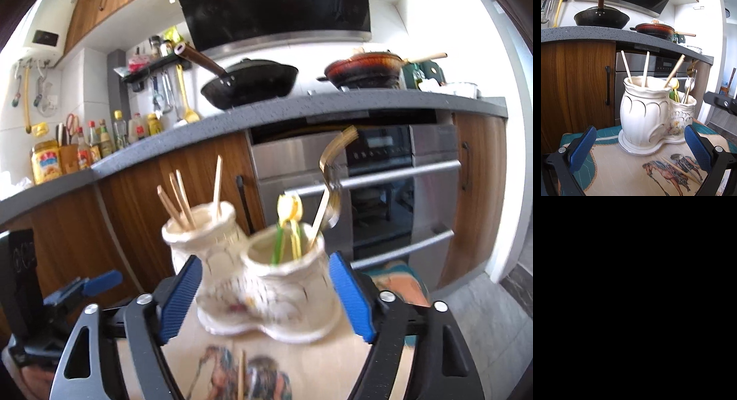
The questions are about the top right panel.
Query: Out of the brown pan seen at (655, 28) and the pale handle seen at (687, 95), which is closer in?
Options: the brown pan | the pale handle
Result: the pale handle
Query: Determine whether the black wok seen at (601, 19) is located at a distance greater than 200 mm from the camera.
Options: Yes | No
Result: Yes
Query: Can you tell how far the surface at (683, 40) is from the camera?
Options: 2013 mm | 580 mm | 1081 mm
Result: 1081 mm
Query: Please give distance of the grey countertop seen at (569, 33) from the white ceramic double utensil holder seen at (646, 115).
Options: 317 mm | 165 mm
Result: 317 mm
Query: Please determine how far apart the yellow spoon seen at (675, 85) and the pale handle seen at (687, 95) are.
Options: 13 mm | 24 mm | 42 mm | 8 mm
Result: 42 mm
